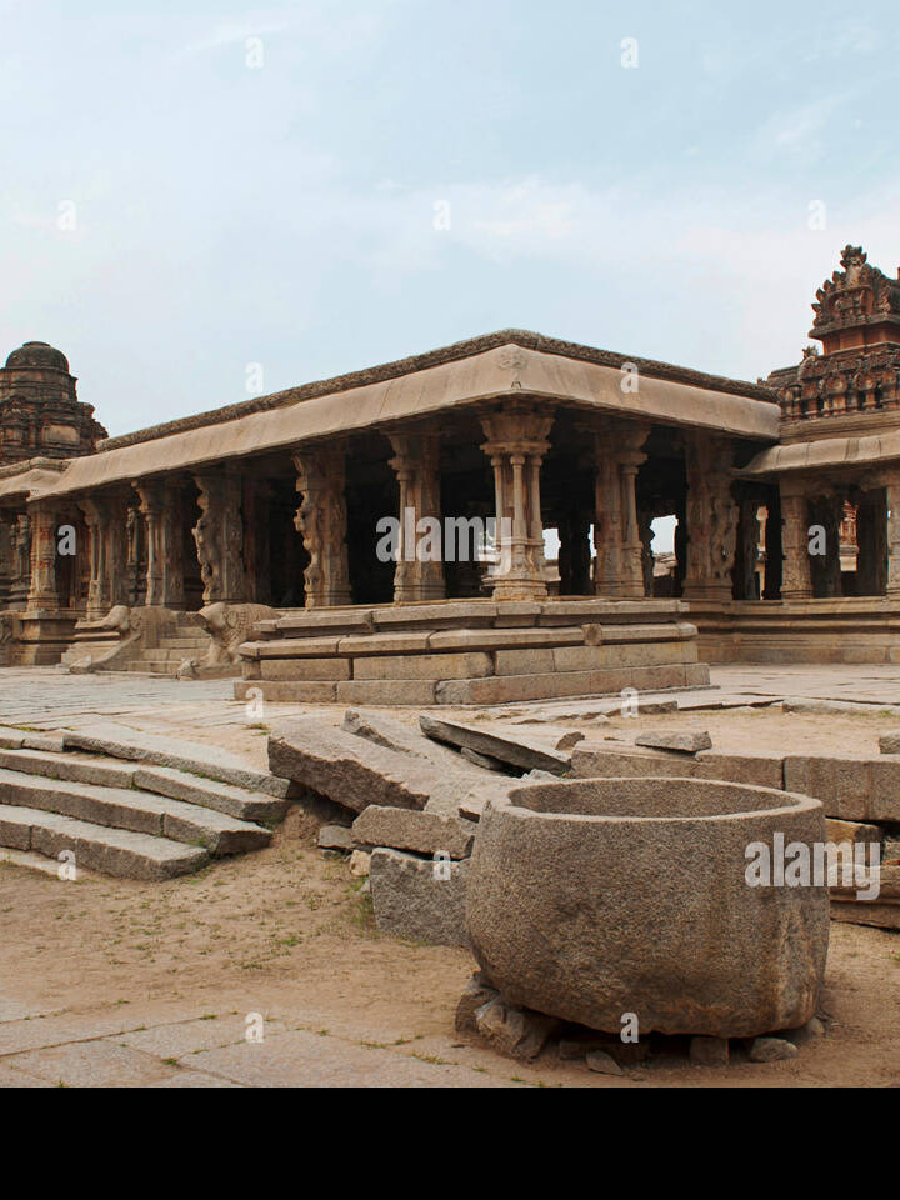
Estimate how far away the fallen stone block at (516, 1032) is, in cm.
361.1
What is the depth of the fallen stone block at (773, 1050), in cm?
347.7
